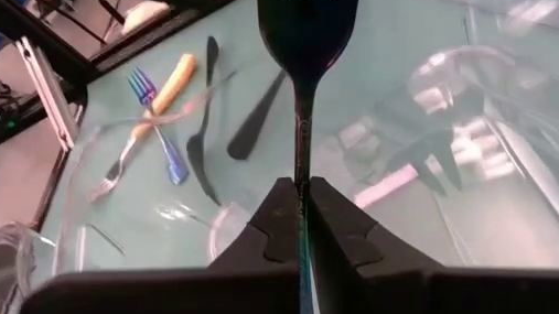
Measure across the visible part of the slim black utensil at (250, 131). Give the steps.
True size ≈ 7.9 cm
Opposite edges: (233, 158), (282, 84)
Apparent size = √((282 − 233)² + (158 − 84)²) = 89 px
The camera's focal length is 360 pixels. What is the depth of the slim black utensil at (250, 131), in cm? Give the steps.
Distance = focal length × true size / apparent size = 360 × 7.9 / 89 = 32.0 cm
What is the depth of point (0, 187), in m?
0.505
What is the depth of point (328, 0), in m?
0.091
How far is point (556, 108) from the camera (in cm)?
19.1
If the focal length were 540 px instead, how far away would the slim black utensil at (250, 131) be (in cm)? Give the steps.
Distance = focal length × true size / apparent size = 540 × 7.9 / 89 = 47.9 cm
